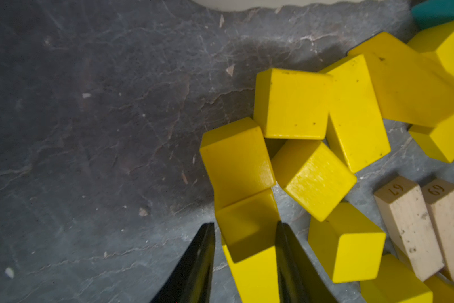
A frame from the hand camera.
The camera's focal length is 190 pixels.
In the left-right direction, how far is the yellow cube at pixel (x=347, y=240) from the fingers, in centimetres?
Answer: Maybe 5.8 centimetres right.
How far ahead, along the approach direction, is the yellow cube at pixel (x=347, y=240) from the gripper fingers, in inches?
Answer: Roughly 0.2 inches.
